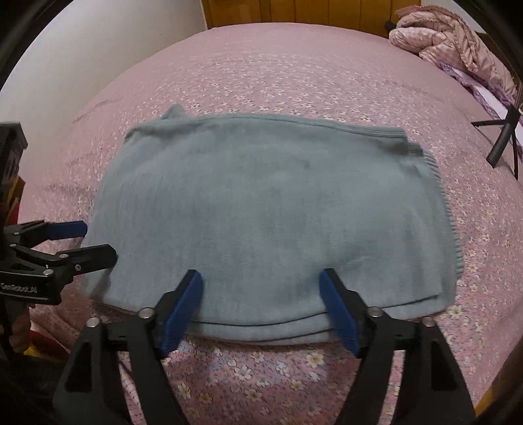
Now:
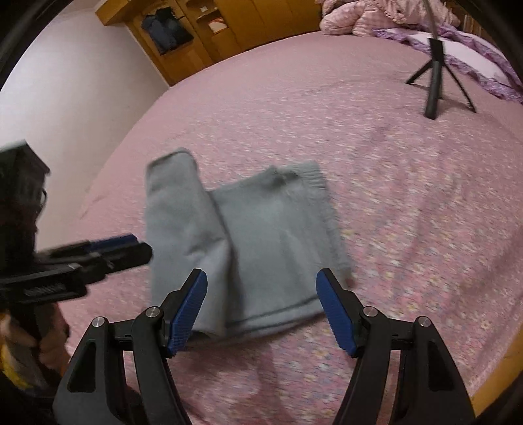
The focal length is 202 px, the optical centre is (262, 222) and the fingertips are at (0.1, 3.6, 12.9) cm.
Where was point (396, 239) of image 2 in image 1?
[476, 257]
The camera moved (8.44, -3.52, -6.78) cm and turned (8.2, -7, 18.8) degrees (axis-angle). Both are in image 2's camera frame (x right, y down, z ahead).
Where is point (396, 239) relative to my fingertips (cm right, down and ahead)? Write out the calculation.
Match in image 1: (476, 257)
Lens distortion: too large to triangulate
Depth ≈ 13.7 cm
Right of the camera ≈ 10.9 cm
Down from the camera ≈ 1.4 cm
Offset = (right, down, depth) - fingertips = (10.9, 1.4, 13.7) - (0.1, 3.6, 12.9) = (10.8, -2.2, 0.8) cm
If I closed now, would that point be between the fingertips? no
